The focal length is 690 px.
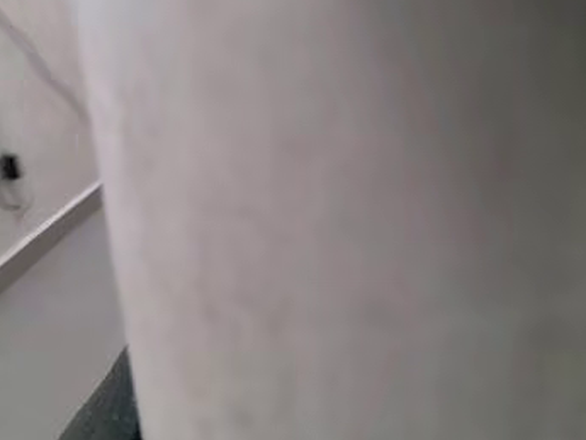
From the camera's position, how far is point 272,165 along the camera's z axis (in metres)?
0.048

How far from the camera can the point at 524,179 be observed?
46 mm

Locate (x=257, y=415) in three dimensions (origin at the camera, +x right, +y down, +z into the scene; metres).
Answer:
(-0.003, 0.016, 0.057)

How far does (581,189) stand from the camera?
0.046 metres

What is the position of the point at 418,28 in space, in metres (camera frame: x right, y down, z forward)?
(0.008, -0.012, 0.043)

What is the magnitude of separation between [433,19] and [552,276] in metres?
0.020

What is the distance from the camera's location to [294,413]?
0.056 m

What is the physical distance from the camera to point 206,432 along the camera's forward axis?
0.060 metres

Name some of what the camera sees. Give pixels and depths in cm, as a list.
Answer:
- leg [415,148]: 4.6 cm

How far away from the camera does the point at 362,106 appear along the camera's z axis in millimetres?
45

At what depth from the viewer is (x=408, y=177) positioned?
47 mm

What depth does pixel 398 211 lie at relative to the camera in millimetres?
48
